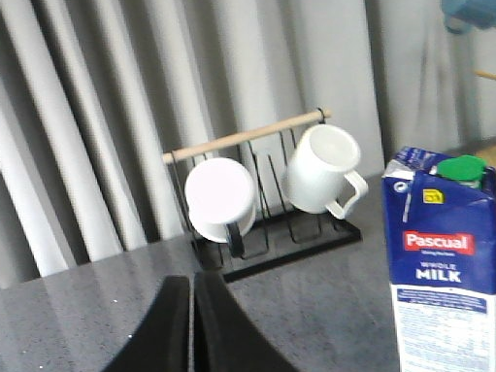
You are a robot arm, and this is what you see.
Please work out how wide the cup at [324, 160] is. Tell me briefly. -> The width across the cup at [324, 160] works out to 0.107 m.
